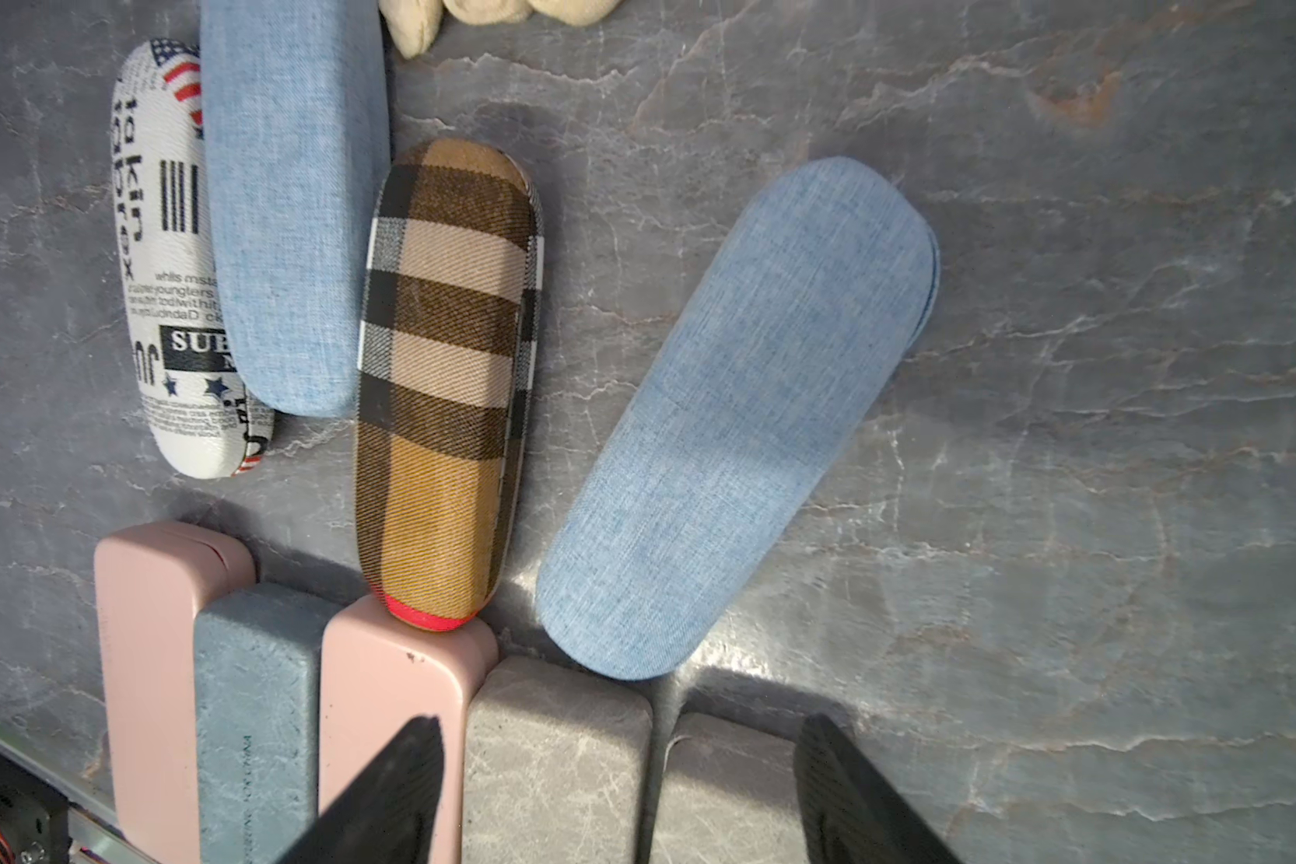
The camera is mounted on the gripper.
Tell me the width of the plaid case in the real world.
Measured across, the plaid case comes to 58 mm.
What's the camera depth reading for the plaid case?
In this image, the depth of the plaid case is roughly 158 mm.
